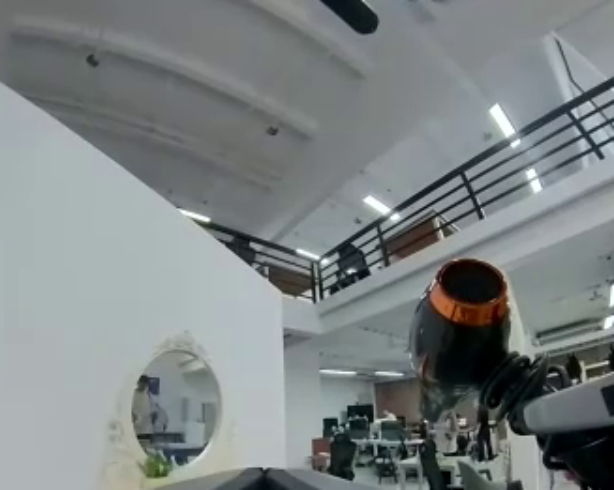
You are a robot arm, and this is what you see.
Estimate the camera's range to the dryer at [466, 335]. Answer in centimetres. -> 18.3 cm
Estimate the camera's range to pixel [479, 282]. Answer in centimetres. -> 20.0 cm
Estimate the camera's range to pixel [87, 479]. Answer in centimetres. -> 60.9 cm
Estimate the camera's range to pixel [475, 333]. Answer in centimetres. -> 18.0 cm
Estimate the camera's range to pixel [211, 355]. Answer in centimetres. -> 121.6 cm
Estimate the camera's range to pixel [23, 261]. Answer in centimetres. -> 87.2 cm
